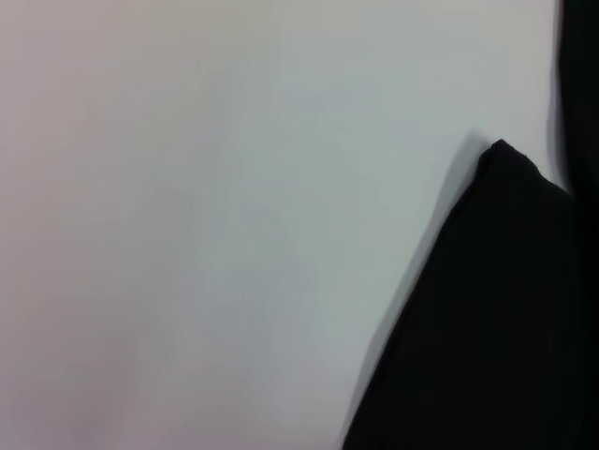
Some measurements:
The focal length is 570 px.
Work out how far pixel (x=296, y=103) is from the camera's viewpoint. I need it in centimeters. 21.1
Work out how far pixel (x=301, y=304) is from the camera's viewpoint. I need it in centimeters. 19.4
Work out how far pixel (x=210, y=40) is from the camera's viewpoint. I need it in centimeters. 20.2
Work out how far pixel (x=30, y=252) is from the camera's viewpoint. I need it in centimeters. 16.4
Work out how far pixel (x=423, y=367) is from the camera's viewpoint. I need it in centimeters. 20.3
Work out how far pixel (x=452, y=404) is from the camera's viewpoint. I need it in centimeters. 20.3
